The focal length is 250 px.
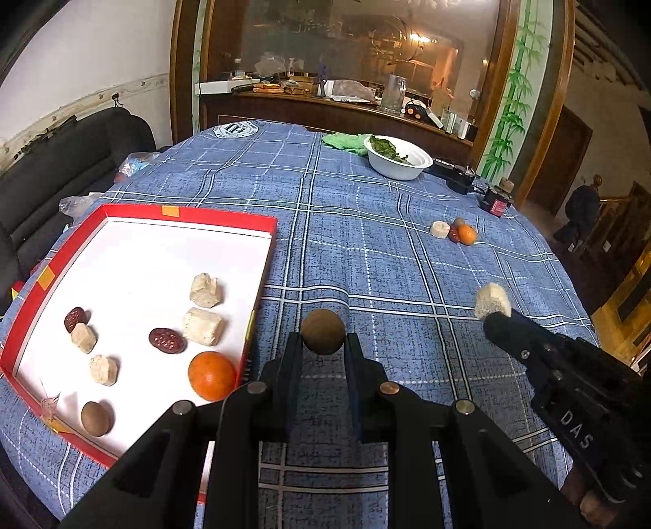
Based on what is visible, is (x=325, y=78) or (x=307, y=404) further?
(x=325, y=78)

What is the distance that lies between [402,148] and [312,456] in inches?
21.39

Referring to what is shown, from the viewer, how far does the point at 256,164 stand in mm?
402

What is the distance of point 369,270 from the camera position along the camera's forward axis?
252mm

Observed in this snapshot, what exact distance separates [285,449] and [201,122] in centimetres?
129.6

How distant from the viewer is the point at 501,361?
0.624 feet

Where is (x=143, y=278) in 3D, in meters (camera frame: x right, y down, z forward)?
(-0.169, 0.002, 0.192)

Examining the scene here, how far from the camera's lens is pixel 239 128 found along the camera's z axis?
53.8 cm

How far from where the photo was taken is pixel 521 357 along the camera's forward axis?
96mm

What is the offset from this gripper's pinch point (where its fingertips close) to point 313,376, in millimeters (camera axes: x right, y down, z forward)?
(-6, 36, 36)

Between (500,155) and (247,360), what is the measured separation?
3.547ft

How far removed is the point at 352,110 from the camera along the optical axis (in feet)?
2.262

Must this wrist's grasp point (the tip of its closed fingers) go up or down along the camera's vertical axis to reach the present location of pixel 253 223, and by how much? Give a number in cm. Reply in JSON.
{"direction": "up", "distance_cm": 8.9}

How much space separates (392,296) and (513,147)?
0.969m

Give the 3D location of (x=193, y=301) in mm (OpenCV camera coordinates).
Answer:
(-103, 20, 179)

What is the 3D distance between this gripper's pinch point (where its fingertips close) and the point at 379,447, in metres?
0.087

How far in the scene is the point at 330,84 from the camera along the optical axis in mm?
755

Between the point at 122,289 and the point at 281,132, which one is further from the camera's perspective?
the point at 281,132

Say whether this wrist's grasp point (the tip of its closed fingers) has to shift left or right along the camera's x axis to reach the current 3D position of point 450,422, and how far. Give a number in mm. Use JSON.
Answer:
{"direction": "right", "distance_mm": 40}

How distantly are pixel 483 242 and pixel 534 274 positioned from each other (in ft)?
0.385

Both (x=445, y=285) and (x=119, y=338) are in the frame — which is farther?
(x=445, y=285)

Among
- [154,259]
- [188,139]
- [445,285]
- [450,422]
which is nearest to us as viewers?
[450,422]

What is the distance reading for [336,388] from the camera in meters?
0.162

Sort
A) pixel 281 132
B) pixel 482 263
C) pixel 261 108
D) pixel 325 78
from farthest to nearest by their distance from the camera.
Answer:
pixel 261 108, pixel 325 78, pixel 281 132, pixel 482 263

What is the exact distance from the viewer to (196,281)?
6.93 inches

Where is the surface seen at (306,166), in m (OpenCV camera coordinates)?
(-0.030, -0.195, 0.418)
